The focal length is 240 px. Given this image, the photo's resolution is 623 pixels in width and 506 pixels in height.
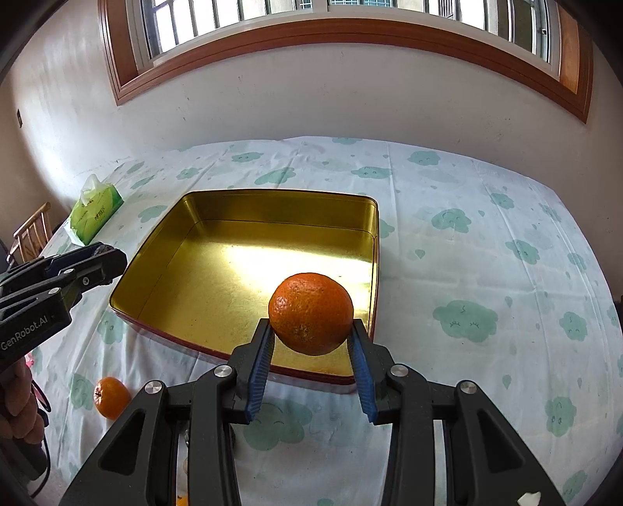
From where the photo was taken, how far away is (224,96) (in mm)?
512

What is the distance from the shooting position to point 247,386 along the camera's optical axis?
72mm

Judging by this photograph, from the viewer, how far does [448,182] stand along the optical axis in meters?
0.330

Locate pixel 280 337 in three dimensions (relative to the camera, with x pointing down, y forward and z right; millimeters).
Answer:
(35, 110, -15)

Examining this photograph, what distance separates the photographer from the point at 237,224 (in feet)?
0.950

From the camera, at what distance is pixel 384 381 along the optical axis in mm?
73

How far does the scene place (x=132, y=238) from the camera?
0.303m

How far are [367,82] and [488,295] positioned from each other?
0.506 metres

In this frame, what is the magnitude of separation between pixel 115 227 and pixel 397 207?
18.82 inches

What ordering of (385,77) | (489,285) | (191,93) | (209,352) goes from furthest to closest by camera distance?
(191,93)
(385,77)
(489,285)
(209,352)

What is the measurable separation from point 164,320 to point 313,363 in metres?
0.158

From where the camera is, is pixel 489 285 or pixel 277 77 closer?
pixel 489 285

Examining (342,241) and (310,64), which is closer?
(342,241)

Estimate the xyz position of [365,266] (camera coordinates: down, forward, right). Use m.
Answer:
(0.002, 0.237, 0.055)

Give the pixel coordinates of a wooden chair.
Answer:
(30, 233)

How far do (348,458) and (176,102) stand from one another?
88.1cm

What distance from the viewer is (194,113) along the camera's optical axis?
22.06 inches

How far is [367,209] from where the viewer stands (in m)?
0.231
